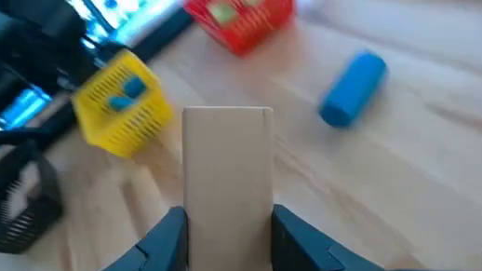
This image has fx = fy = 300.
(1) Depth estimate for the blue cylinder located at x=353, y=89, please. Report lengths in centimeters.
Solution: 25.6 cm.
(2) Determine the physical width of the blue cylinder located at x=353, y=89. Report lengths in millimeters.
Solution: 31 mm.
